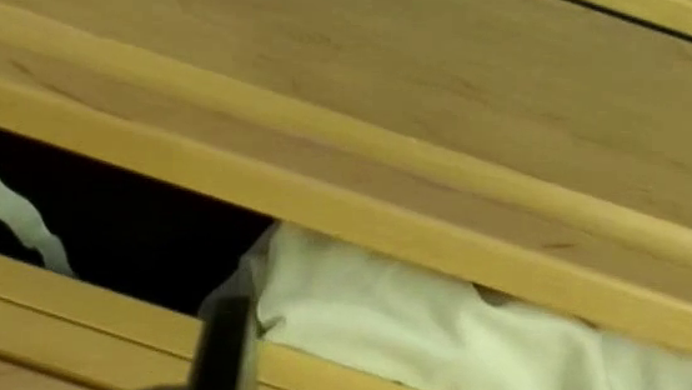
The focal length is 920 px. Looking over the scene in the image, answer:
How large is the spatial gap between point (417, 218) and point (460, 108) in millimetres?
74

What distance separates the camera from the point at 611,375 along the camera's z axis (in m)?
0.320

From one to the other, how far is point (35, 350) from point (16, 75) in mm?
88

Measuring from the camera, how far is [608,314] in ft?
0.966

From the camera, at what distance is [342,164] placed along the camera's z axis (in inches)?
11.75

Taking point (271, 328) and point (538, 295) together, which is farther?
point (271, 328)

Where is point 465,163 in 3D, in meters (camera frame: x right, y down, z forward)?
(0.041, -0.011, 0.319)

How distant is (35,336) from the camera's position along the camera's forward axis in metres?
0.296

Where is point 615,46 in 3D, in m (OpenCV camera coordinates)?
(0.123, -0.067, 0.425)

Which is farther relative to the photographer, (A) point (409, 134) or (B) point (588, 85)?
(B) point (588, 85)

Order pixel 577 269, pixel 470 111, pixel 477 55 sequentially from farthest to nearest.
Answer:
pixel 477 55 → pixel 470 111 → pixel 577 269

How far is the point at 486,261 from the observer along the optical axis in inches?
11.46

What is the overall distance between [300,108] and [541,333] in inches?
4.47

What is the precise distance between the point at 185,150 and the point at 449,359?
0.115 metres

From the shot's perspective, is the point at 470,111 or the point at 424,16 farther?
the point at 424,16

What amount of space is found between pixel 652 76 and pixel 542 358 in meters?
0.159

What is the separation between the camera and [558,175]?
326mm

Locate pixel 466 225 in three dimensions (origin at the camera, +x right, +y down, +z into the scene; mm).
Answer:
(38, 10, 290)

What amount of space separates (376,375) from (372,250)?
45 mm

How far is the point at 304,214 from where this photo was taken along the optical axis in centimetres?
29.3

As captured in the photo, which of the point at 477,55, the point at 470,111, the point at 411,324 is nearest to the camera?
the point at 411,324

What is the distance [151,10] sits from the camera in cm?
34.2

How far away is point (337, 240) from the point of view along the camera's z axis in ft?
1.067
